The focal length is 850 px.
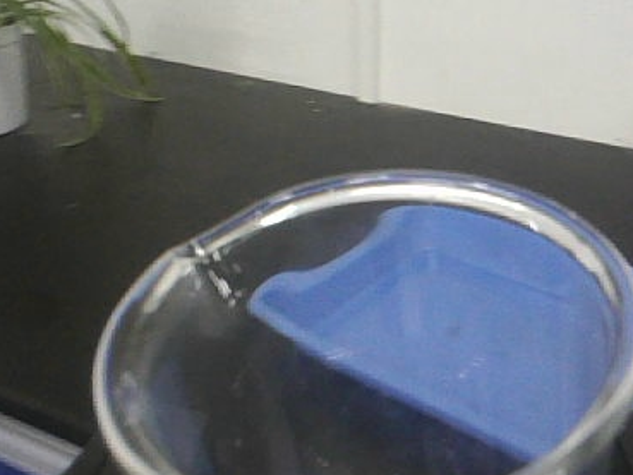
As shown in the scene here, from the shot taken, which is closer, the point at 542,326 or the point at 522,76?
the point at 542,326

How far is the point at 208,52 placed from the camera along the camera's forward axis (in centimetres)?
138.2

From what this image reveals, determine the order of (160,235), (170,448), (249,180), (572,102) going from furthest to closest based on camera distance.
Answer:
(572,102) > (249,180) > (160,235) > (170,448)

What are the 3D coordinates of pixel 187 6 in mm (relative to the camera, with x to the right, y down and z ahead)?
(-200, -365, 1369)

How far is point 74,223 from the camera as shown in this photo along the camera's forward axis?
86.9 centimetres

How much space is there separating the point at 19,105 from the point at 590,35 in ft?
2.369

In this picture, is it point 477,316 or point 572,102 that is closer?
point 477,316

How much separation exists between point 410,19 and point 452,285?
3.578 ft

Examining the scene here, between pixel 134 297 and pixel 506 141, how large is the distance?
3.286 ft

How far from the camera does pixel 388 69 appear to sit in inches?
47.97

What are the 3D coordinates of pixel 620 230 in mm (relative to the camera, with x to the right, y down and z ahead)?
(308, -7, 836)

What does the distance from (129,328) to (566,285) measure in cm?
6.0

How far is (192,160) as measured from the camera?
101.4 centimetres

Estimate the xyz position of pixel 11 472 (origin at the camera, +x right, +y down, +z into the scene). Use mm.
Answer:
(-247, 192, 722)

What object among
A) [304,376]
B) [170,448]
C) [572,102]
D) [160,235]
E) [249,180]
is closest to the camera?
[170,448]

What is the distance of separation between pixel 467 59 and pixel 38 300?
26.16 inches

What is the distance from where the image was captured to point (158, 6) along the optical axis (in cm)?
140.1

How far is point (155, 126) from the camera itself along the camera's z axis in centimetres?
112.1

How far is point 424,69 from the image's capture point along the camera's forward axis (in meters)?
1.187

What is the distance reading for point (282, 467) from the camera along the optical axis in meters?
0.127

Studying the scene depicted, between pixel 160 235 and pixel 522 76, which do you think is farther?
pixel 522 76

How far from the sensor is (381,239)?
125 mm

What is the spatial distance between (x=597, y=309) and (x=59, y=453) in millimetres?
620
